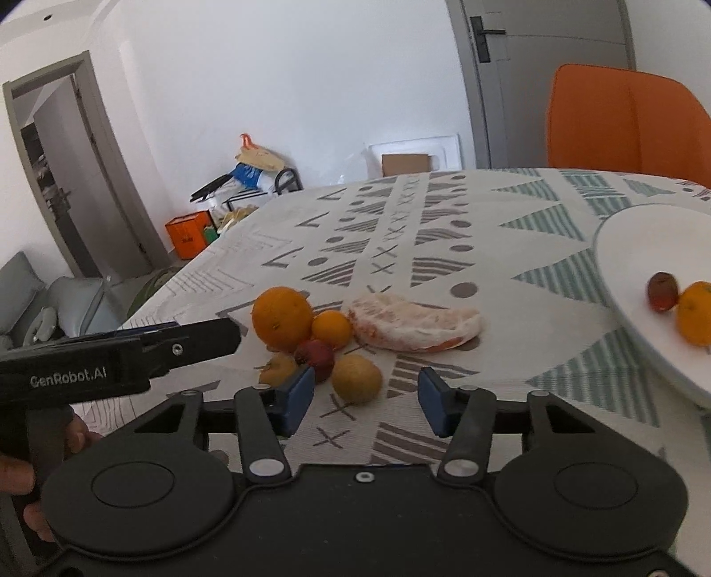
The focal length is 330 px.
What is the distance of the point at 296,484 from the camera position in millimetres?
52

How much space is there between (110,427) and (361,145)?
168.2 cm

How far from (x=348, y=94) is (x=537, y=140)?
94.9 centimetres

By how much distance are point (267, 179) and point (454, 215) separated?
1.576m

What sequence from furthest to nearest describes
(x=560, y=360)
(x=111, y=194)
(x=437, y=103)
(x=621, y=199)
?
1. (x=111, y=194)
2. (x=437, y=103)
3. (x=621, y=199)
4. (x=560, y=360)

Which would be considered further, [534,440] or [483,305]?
[483,305]

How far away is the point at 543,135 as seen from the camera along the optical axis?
1.265 m

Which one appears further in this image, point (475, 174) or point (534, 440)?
point (475, 174)

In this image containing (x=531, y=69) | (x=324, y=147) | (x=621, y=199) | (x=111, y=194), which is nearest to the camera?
(x=621, y=199)

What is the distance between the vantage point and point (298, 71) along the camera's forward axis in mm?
1426

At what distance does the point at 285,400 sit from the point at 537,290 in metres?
0.178

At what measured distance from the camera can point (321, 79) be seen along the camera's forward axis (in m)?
1.431

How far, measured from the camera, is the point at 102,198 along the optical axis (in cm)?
203.9

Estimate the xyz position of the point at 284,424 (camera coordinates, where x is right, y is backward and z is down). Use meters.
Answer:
(-0.024, -0.089, 0.038)

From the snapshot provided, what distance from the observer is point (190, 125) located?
69.98 inches

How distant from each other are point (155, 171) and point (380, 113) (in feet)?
6.094

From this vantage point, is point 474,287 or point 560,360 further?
point 474,287

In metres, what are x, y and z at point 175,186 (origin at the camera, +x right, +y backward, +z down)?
(-1.448, -2.145, -0.818)

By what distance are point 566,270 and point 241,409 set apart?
0.735ft

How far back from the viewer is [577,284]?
19.5 cm

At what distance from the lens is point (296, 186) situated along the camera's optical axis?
6.001 feet

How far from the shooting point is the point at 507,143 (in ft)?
4.455

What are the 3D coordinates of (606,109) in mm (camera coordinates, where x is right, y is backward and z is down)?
(480, -453, -368)
